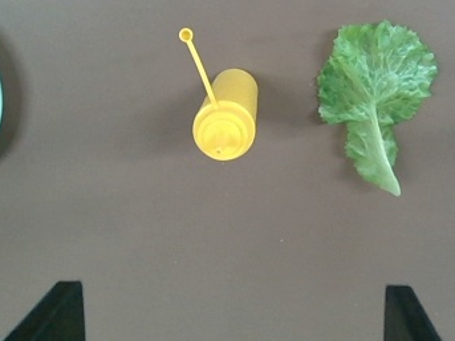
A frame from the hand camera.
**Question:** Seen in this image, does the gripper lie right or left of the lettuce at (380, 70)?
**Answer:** left

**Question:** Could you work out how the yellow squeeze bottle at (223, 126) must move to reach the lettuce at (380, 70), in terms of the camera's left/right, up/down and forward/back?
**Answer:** right by 141 mm, up by 50 mm and forward by 130 mm

